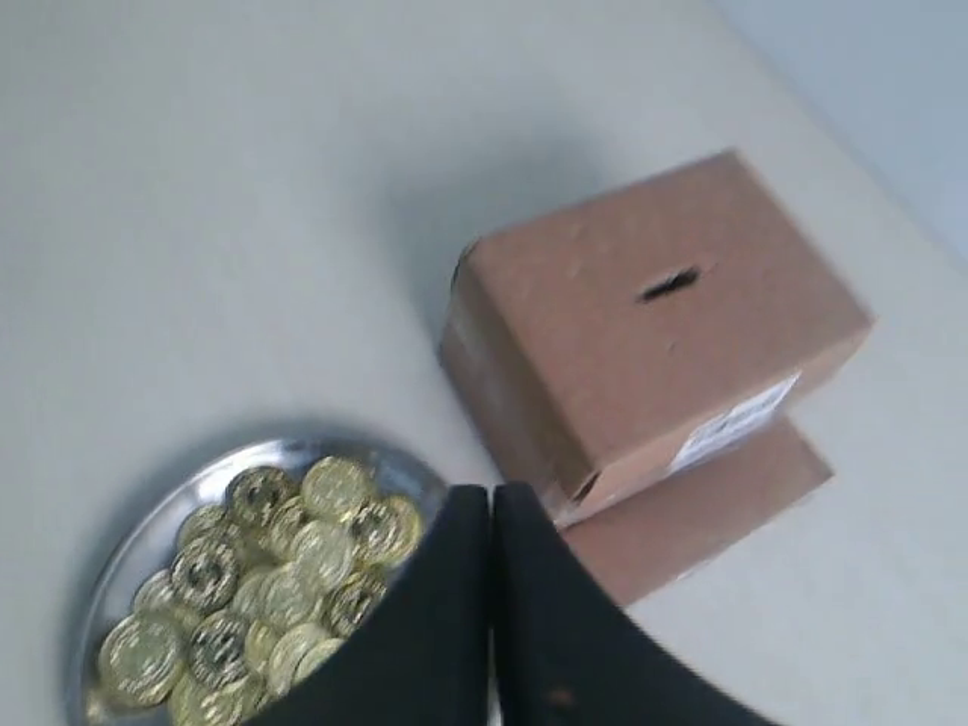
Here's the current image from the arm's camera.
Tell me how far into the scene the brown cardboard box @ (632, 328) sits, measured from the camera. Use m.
0.384 m
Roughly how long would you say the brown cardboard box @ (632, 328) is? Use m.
0.222 m
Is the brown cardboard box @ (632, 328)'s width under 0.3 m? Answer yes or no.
Yes
